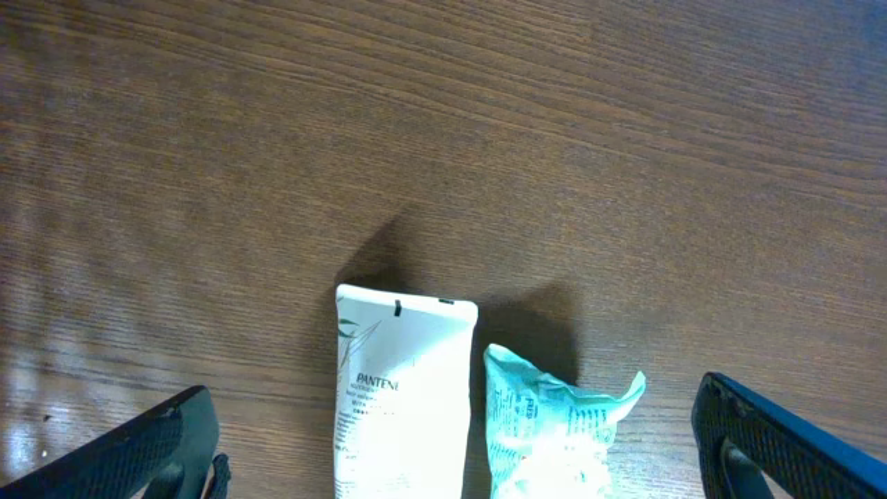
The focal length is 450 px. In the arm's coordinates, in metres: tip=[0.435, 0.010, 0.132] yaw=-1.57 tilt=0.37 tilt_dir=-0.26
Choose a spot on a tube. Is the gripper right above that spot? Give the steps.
Tube: at (405, 331)
Going straight down, the gripper lands at: (417, 301)
Error right in the image ≈ -0.006 m
Error up in the image ≈ -0.013 m
Image right, in the arm's axes = (cos(yaw), sin(yaw)) = (cos(-1.57), sin(-1.57)) = (0.001, -1.000)
Image up, in the arm's axes = (-sin(yaw), cos(yaw)) = (1.000, 0.001)
Move = error right × image right + error up × image up = -0.006 × (0.001, -1.000) + (-0.013) × (1.000, 0.001) = (-0.013, 0.006) m
Goal = tip + move = (0.435, 0.010) + (-0.013, 0.006) = (0.422, 0.016) m
Length of the move = √((-0.013)² + 0.006²) = 0.014 m
Lined up (within 0.02 m)? 0.014 < 0.02, so yes
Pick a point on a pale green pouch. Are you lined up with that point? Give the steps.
Pale green pouch: at (552, 420)
Going straight down, the gripper lands at: (417, 301)
Error right in the image ≈ 0.060 m
Error up in the image ≈ -0.052 m
Image right, in the arm's axes = (cos(yaw), sin(yaw)) = (cos(-1.57), sin(-1.57)) = (0.001, -1.000)
Image up, in the arm's axes = (-sin(yaw), cos(yaw)) = (1.000, 0.001)
Move = error right × image right + error up × image up = 0.060 × (0.001, -1.000) + (-0.052) × (1.000, 0.001) = (-0.052, -0.060) m
Goal = tip + move = (0.435, 0.010) + (-0.052, -0.060) = (0.383, -0.050) m
Length of the move = √((-0.052)² + (-0.060)²) = 0.079 m
Lined up (within 0.02 m)? 0.079 ≥ 0.02, so no
